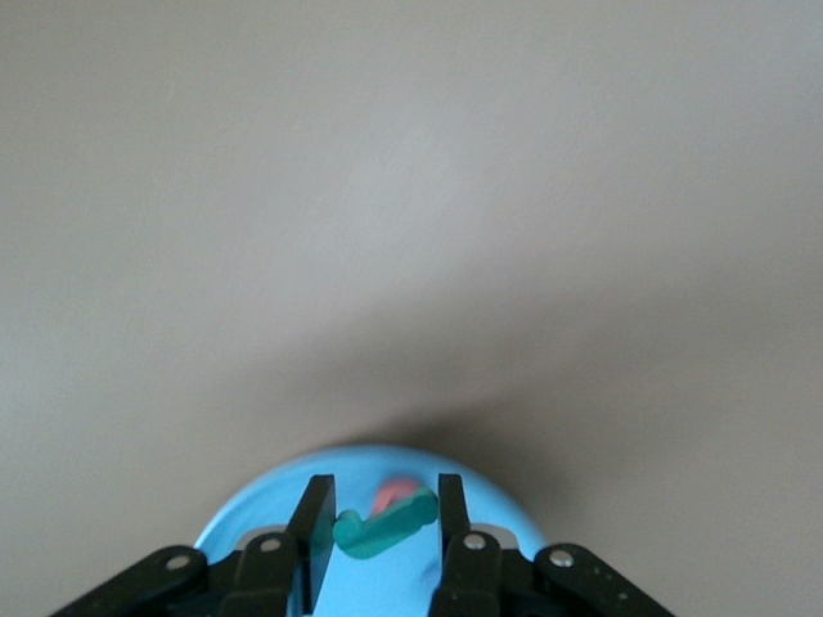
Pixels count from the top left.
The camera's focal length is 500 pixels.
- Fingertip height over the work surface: 9 cm
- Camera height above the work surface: 25 cm
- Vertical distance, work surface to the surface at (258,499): 2 cm
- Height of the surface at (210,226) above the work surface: 0 cm
